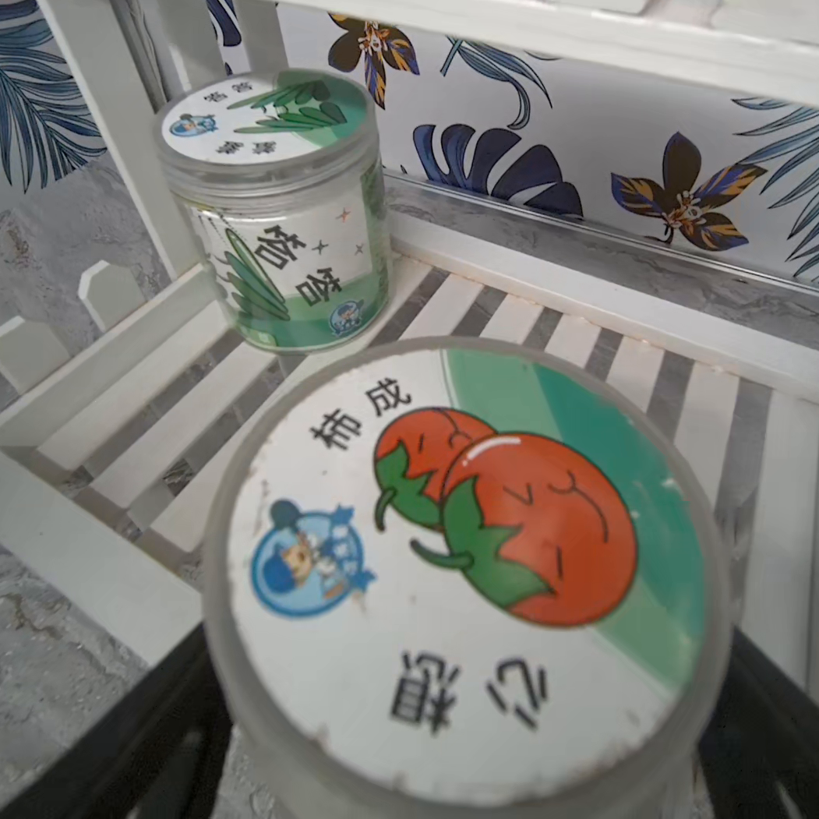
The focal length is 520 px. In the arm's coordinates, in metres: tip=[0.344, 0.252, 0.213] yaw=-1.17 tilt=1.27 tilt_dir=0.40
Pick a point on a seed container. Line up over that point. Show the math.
Seed container: at (465, 556)
Spot straight below the gripper: (471, 640)
Error right in the picture ≈ -0.001 m
Error up in the picture ≈ -0.003 m
Picture right, in the arm's axes = (cos(yaw), sin(yaw)) = (cos(-1.17), sin(-1.17)) = (0.390, -0.921)
Picture up, in the arm's axes = (-sin(yaw), cos(yaw)) = (0.921, 0.390)
Move = error right · picture right + error up · picture up = -0.001 · (0.390, -0.921) + (-0.003) · (0.921, 0.390) = (-0.003, 0.000) m
Target = tip + move = (0.344, 0.252) + (-0.003, 0.000) = (0.341, 0.252) m
Length of the move = √((-0.003)² + 0.000²) = 0.003 m
Already lined up (within 0.02 m)? 0.003 < 0.02, so yes
